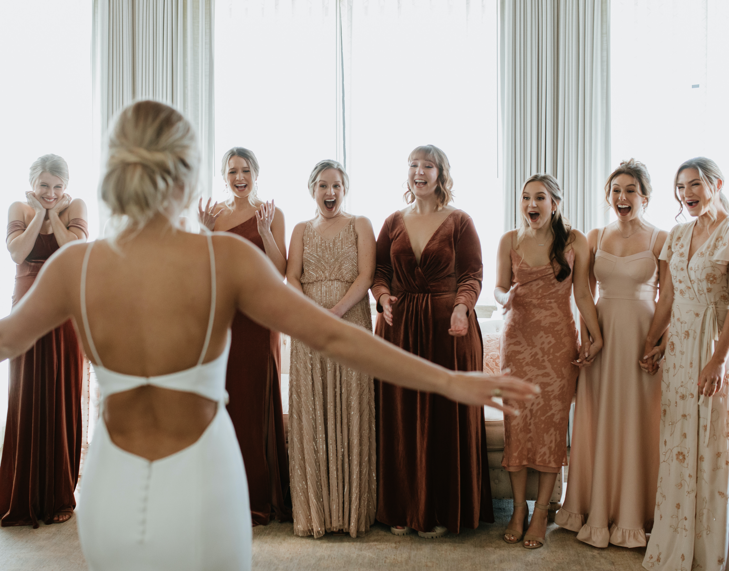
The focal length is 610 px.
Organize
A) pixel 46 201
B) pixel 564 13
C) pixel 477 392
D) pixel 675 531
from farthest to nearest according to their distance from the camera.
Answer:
1. pixel 564 13
2. pixel 46 201
3. pixel 675 531
4. pixel 477 392

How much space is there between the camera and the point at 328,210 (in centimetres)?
300

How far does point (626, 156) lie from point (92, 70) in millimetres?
4191

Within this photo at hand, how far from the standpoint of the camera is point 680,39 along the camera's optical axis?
4270 mm

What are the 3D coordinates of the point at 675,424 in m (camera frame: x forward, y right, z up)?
(2.50, 1.28, -0.57)

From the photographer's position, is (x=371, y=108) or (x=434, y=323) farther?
(x=371, y=108)

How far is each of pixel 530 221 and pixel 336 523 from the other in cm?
169

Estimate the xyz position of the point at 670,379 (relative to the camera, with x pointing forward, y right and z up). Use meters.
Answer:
(2.54, 1.28, -0.39)

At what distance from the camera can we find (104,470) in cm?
101

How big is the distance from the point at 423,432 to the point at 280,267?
1057 mm

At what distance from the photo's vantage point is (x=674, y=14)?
425 centimetres

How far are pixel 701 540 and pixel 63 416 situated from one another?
296cm

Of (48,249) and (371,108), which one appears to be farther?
(371,108)

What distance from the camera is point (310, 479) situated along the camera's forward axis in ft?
9.36

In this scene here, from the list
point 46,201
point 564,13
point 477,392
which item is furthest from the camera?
point 564,13

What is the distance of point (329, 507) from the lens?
2887 mm

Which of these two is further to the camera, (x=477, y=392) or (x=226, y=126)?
(x=226, y=126)

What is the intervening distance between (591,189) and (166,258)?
3954 mm

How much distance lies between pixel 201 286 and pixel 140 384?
0.63ft

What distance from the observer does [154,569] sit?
3.27ft

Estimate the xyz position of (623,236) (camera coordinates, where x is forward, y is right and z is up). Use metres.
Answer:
(2.82, 1.20, 0.23)

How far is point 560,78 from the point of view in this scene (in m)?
4.39

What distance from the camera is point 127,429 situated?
1021 mm
